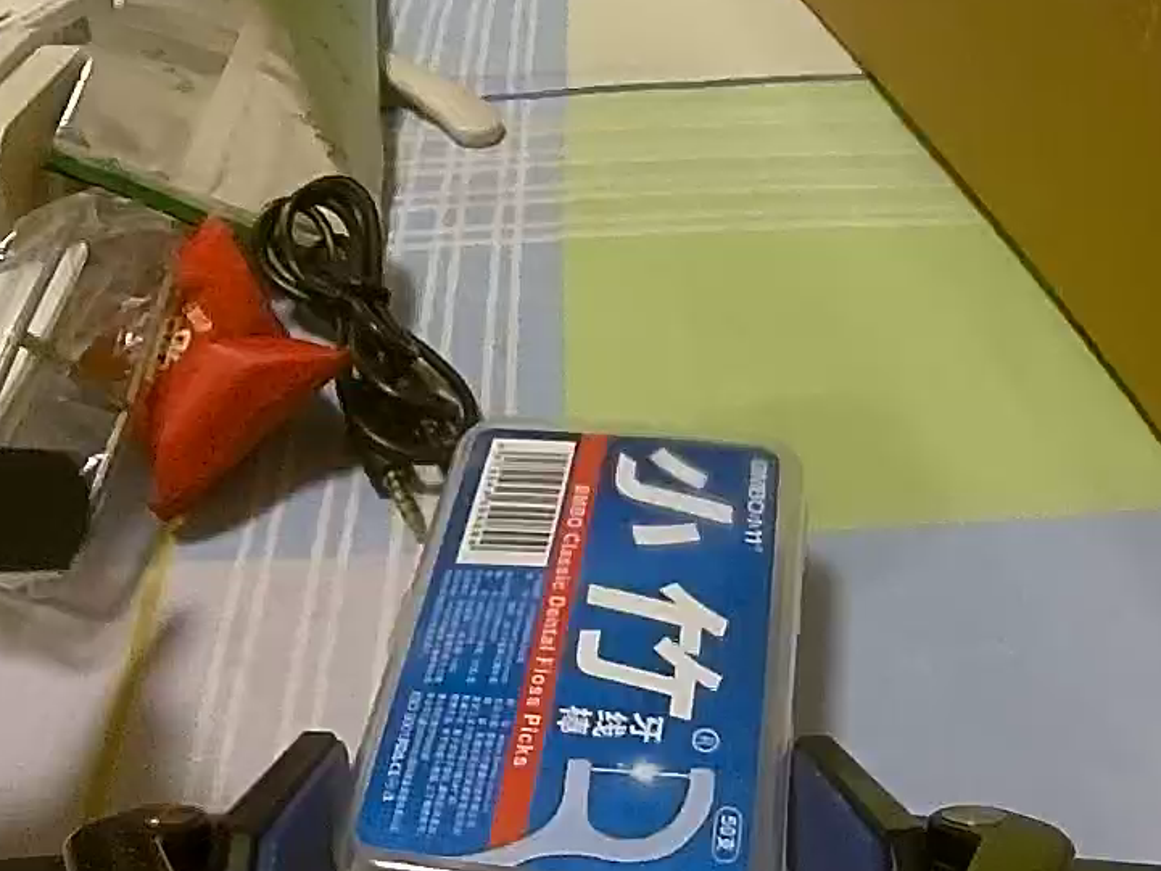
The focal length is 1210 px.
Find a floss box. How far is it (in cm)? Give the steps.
Position in the image: (585, 697)
Edges: (381, 688), (791, 733)
Size in the image = sqrt((791 - 381)**2 + (733 - 688)**2) = 412 px
True size ~ 4.5 cm
Distance from the camera = focal length * true size / size in the image = 1210 * 4.5 / 412 = 13.2 cm
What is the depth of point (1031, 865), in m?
0.086
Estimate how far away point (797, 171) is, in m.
0.293
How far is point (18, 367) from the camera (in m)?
0.195
